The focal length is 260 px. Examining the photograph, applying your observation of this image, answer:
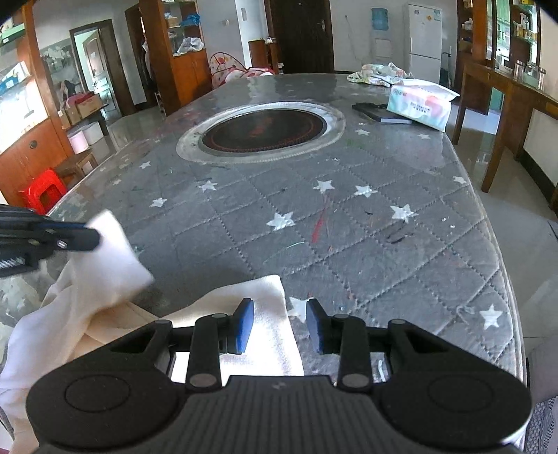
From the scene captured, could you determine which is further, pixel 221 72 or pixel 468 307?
pixel 221 72

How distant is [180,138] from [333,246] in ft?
1.335

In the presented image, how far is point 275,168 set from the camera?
32.6 cm

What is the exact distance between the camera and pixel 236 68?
2.914m

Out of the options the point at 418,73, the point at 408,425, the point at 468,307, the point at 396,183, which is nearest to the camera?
the point at 408,425

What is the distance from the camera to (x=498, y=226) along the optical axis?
1066 millimetres

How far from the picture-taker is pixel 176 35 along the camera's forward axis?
8.052 feet

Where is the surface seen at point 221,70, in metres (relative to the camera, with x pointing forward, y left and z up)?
(3.057, 0.812, 2.457)

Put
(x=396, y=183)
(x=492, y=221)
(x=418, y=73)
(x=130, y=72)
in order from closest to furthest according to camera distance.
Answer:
(x=396, y=183), (x=492, y=221), (x=418, y=73), (x=130, y=72)

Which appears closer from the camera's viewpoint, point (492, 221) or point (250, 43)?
point (492, 221)

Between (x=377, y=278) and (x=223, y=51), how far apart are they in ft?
12.857

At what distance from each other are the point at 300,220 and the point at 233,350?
0.174 metres

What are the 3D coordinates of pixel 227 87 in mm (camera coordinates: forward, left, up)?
(794, 184, 551)

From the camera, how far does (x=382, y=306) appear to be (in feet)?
0.573

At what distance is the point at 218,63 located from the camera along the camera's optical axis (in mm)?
3005

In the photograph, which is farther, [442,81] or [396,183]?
[442,81]

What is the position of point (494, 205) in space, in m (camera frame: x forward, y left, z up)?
(1.184, -1.343, 0.223)

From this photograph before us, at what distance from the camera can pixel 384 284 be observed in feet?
0.615

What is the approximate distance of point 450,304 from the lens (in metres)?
0.165

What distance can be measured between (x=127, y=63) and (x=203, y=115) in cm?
449.9

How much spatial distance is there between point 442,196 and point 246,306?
10.27 inches

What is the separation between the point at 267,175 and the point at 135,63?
4.723 meters

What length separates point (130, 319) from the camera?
168 millimetres
